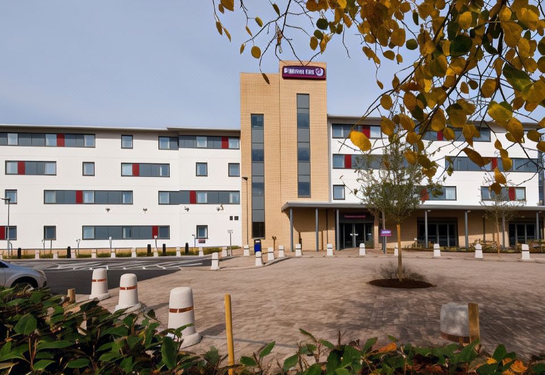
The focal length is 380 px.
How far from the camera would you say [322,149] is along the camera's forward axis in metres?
38.0

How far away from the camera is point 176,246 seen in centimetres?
3903

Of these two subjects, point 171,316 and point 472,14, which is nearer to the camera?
point 472,14

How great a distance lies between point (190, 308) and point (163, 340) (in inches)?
188

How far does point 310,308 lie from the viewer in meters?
8.89

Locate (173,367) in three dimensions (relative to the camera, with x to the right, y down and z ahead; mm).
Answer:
(-512, 932, 1941)

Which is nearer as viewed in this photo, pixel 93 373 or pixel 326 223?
pixel 93 373

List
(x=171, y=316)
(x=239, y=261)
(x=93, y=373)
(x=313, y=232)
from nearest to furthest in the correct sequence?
(x=93, y=373) < (x=171, y=316) < (x=239, y=261) < (x=313, y=232)

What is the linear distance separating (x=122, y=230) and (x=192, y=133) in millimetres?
12442

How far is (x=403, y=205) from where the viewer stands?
45.7 ft

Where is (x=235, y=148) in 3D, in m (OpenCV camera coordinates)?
(-4.00, -4.24, 40.97)

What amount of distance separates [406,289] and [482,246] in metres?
27.7

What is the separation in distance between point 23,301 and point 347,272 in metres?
13.6

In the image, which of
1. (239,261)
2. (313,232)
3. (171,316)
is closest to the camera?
(171,316)

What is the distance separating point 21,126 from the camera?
125 ft

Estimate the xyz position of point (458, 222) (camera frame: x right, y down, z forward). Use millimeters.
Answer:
(19112, 3589, 38594)

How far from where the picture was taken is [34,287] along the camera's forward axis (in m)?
12.3

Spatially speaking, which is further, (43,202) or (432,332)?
(43,202)

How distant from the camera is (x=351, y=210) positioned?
37000mm

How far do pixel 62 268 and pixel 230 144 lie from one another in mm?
21595

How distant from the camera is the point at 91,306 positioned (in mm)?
2854

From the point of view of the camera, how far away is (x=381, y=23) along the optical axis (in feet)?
7.72

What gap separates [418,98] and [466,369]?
1498 millimetres
